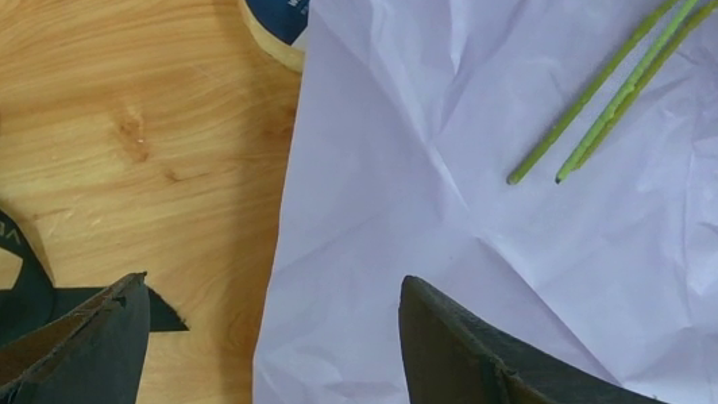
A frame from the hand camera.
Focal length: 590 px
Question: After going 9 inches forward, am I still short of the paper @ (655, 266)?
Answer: No

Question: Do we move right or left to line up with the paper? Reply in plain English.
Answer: For alignment with the paper, the direction of travel is right.

